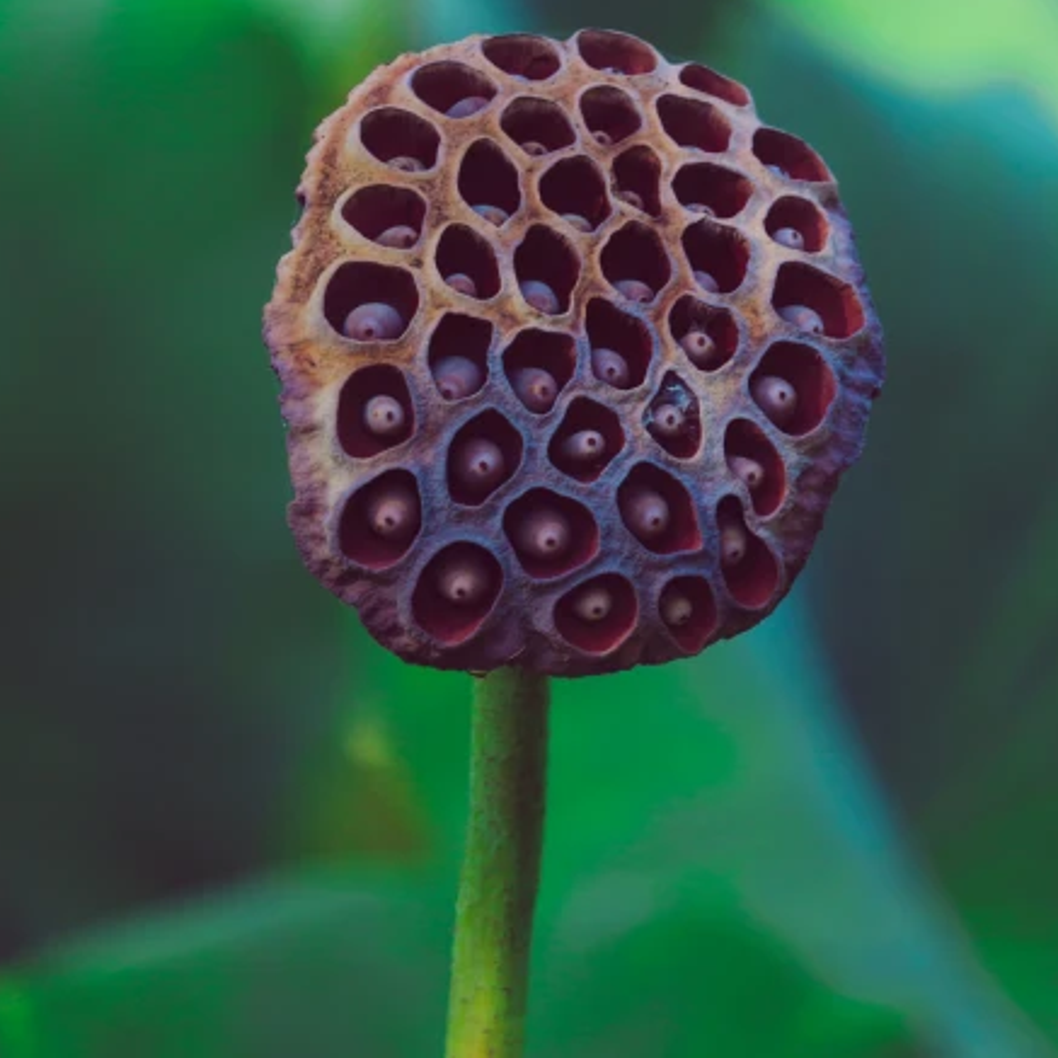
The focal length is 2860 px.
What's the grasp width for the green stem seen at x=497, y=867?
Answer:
Looks like 1.2 centimetres.
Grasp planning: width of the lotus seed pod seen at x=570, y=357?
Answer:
Roughly 9.9 centimetres.
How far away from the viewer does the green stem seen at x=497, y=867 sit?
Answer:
About 46.6 centimetres from the camera.
